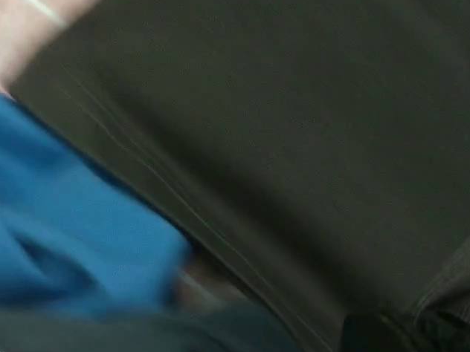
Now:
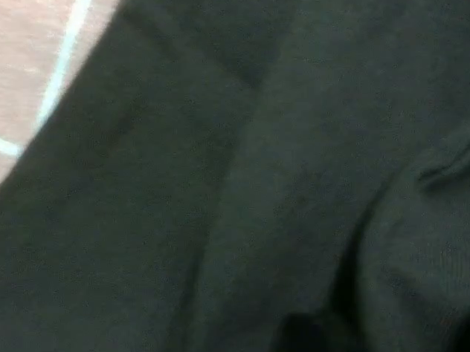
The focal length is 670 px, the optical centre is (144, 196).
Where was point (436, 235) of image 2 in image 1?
[417, 21]
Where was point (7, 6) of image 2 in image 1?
out of view
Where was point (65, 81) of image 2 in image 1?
out of view
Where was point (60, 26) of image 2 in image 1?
out of view
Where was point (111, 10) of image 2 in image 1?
out of view
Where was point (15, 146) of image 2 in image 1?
out of view
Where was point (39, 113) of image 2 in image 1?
out of view
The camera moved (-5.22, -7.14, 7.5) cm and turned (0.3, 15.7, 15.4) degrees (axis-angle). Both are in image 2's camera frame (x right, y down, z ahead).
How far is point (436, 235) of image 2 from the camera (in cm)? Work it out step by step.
Same point in image 1: (417, 21)
Lens distortion: small
Corrected for the turn = (417, 21) rotated by (-0.3, -15.7, -15.4) degrees = (171, -4)
Parallax in x = 171 − 436 = -265 px
Pixels from centre = 171 − 144 = 27 px
Depth = (focal length × move right − pixels from centre × move ahead) / parallax = (670 × (-5.22) − 27 × 7.5) / (-265) = (-3497.4 − 202.5) / (-265) = -3699.9 / (-265) = 14.0 cm
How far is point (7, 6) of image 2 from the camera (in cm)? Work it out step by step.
Same point in image 1: out of view, so can't triangulate
Depth ≈ 14.2 cm
